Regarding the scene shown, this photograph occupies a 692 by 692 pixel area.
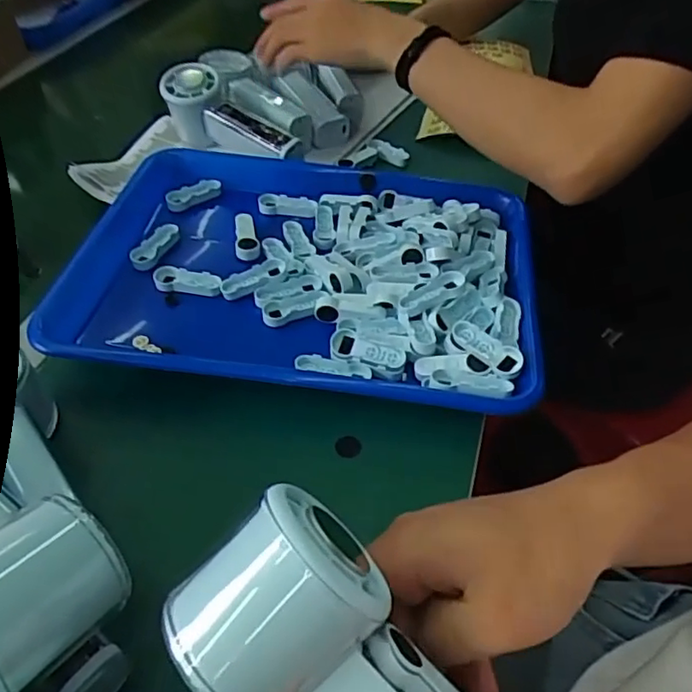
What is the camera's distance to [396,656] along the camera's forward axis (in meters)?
0.203

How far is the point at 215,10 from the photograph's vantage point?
1.040 metres

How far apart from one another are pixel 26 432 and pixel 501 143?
36.6 cm

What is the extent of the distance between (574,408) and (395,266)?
0.417 m

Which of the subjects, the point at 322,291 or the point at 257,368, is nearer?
the point at 257,368

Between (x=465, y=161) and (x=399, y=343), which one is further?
(x=465, y=161)

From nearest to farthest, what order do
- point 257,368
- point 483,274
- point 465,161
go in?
point 257,368 < point 483,274 < point 465,161

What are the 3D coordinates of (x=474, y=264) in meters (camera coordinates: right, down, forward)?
(0.097, -0.062, 0.462)

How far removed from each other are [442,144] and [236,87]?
0.704 feet

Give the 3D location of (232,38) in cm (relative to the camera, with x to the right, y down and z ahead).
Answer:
(-20.6, -55.9, 111.0)

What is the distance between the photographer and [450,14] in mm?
751

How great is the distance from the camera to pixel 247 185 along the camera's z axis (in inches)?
20.83

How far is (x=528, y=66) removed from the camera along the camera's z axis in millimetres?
801

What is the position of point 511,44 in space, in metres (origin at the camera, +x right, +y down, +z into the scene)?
(0.213, -0.389, 0.788)

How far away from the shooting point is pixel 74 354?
1.233 feet

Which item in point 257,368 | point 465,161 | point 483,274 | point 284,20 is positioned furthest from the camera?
point 465,161

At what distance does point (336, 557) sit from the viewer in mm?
198

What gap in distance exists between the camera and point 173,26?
3.188 ft

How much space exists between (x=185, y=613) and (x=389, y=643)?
70 millimetres

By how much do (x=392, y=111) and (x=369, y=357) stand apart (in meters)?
0.365

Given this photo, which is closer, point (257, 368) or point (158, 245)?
point (257, 368)

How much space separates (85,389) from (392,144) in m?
0.370

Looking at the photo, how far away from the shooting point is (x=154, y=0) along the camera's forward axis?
89.0cm
